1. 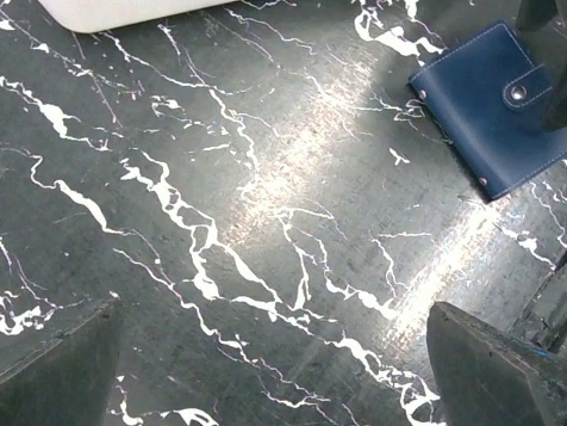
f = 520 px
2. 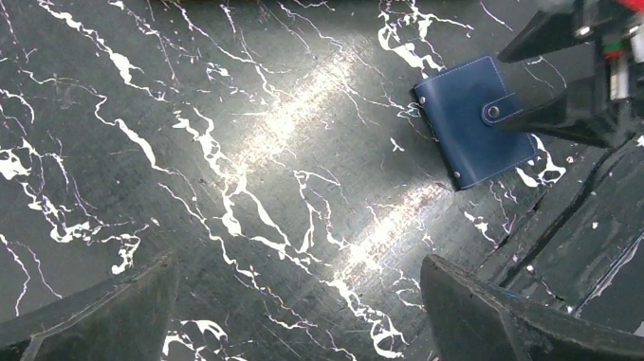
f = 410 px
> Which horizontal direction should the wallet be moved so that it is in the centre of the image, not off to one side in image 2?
Left
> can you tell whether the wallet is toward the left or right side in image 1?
Right
